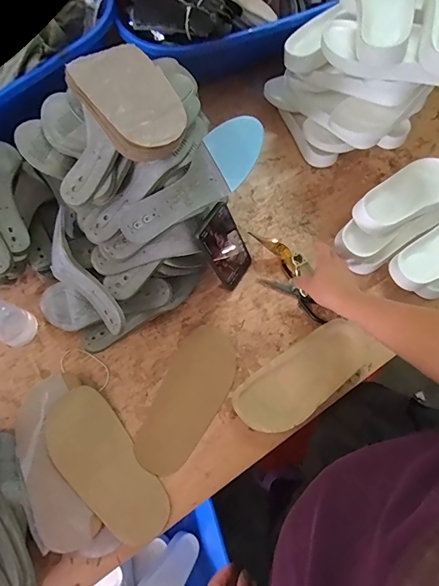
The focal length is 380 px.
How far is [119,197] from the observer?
565 millimetres

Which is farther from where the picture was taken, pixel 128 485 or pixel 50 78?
pixel 50 78

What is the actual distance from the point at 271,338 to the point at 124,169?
36.7 centimetres

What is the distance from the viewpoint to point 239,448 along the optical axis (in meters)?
0.602

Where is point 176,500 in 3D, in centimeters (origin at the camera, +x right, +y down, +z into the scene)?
(-6.6, 32.0, 58.4)

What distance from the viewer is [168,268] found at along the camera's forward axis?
25.00 inches

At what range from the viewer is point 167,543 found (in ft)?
3.248

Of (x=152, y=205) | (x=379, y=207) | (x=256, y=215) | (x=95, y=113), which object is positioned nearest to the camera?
(x=95, y=113)

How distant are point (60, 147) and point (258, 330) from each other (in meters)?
0.439

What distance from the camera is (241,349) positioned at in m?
0.666

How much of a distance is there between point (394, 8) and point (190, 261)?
490 mm

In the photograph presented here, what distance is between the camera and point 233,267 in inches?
26.58

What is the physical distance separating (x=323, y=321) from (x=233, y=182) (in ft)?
0.971

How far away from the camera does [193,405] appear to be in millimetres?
634

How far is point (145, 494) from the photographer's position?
57.9 cm

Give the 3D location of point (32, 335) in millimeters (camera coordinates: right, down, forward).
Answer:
(-338, 77, 682)

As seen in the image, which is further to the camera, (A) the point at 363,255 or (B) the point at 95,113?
(A) the point at 363,255

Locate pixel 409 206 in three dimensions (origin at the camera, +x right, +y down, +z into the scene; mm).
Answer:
(326, -148, 649)

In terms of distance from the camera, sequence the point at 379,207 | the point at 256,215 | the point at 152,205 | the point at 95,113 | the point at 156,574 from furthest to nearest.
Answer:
1. the point at 156,574
2. the point at 256,215
3. the point at 379,207
4. the point at 152,205
5. the point at 95,113

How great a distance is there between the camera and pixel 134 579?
931 millimetres

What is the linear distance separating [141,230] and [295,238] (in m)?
0.317

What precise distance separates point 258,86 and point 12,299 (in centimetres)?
67.9

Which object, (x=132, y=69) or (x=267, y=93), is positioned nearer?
(x=132, y=69)
